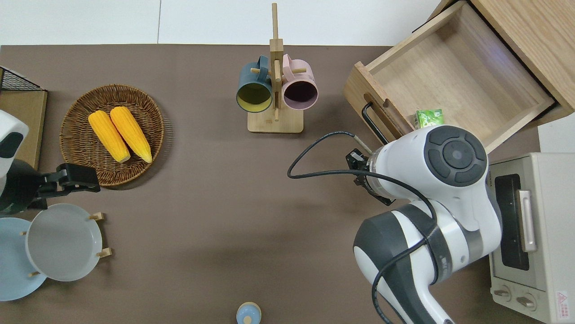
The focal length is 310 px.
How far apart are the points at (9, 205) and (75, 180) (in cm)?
7.5
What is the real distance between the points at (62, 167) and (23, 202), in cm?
6.0
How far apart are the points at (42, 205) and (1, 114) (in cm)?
22.2
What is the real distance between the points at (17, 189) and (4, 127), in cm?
8.0
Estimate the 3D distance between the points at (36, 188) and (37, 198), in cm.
3.3
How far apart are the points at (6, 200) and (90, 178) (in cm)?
11.0
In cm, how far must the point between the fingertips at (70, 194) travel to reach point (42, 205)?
4.3
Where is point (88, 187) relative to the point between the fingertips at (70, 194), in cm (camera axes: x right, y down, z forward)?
5.6, -1.5, -4.0
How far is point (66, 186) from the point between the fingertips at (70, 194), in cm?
7.7
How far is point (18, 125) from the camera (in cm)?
34.7
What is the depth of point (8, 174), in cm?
36.7
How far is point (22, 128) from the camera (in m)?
0.352
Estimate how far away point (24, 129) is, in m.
0.354
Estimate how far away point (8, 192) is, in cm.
36.5
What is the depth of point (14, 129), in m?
0.343
